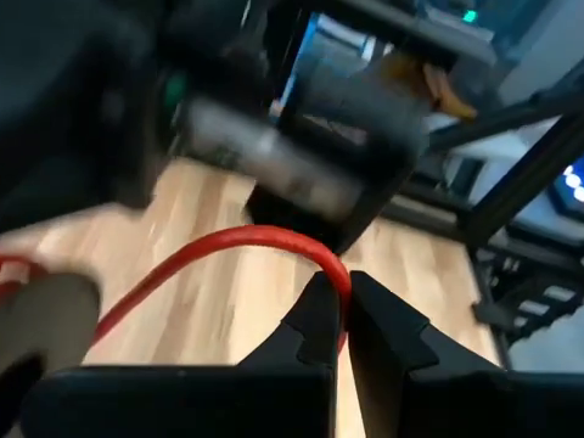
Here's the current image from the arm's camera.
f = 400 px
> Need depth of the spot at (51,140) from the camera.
80 mm
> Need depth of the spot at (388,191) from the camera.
97 mm
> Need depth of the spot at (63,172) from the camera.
89 mm
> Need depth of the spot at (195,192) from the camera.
413 mm
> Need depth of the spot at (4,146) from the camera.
71 mm
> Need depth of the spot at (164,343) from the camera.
301 mm
